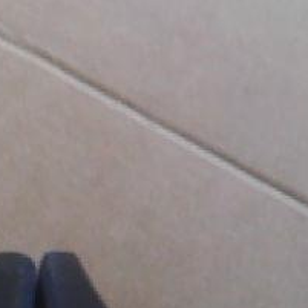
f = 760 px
The actual distance between pixel (147, 106) and pixel (245, 190) is close to 1.5in.
Pixel (304, 173) and pixel (43, 225) are 3.2in apart.
Looking through the camera, pixel (25, 198) is about 9.2in away.
The range from the camera to pixel (141, 14) is 9.7in.
